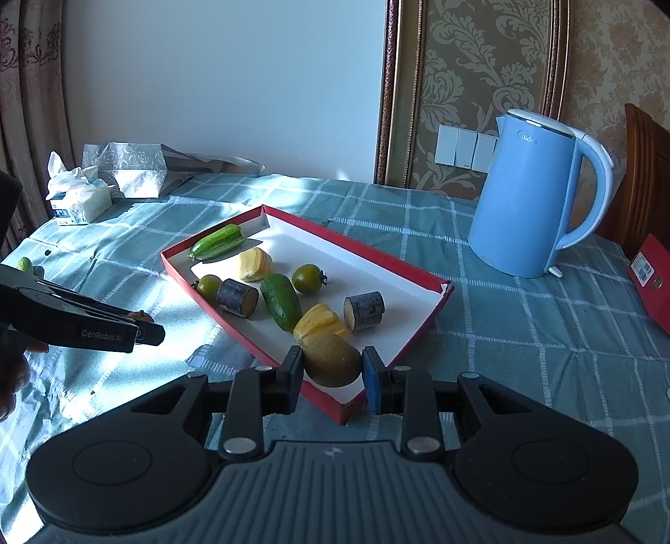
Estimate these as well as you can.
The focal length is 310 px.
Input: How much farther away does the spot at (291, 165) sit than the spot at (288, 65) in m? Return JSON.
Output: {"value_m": 0.157}
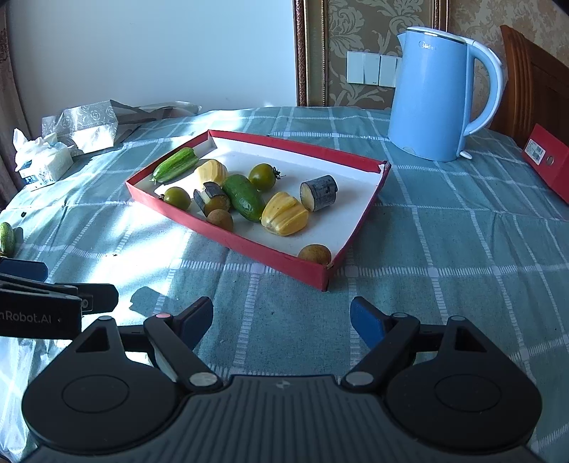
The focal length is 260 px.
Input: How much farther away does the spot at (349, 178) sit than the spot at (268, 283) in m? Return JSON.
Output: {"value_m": 0.104}
